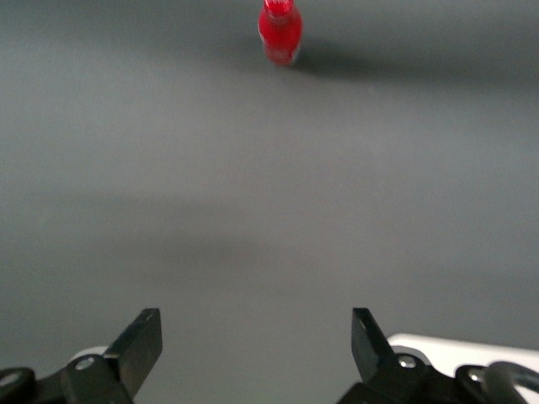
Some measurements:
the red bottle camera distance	34.0 cm
